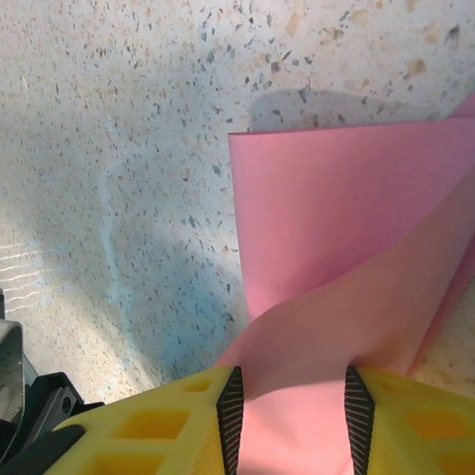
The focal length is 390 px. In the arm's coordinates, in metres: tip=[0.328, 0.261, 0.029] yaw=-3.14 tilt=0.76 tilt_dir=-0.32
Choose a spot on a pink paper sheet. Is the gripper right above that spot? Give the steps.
Pink paper sheet: pixel (366, 198)
Spot straight below the gripper: (320, 367)
Offset right in the image ≈ 0.008 m
Offset up in the image ≈ 0.044 m
Image right, in the arm's axes = (cos(yaw), sin(yaw)) = (cos(-3.14), sin(-3.14)) = (-1.000, -0.002)
Image up, in the arm's axes = (-sin(yaw), cos(yaw)) = (0.002, -1.000)
Move = offset right · image right + offset up · image up = 0.008 · (-1.000, -0.002) + 0.044 · (0.002, -1.000) = (-0.008, -0.044) m
Goal = tip + move = (0.328, 0.261) + (-0.008, -0.044) = (0.320, 0.217) m
Distance to move = √((-0.008)² + (-0.044)²) = 0.045 m
Lined up (within 0.02 m)? 0.045 ≥ 0.02, so no
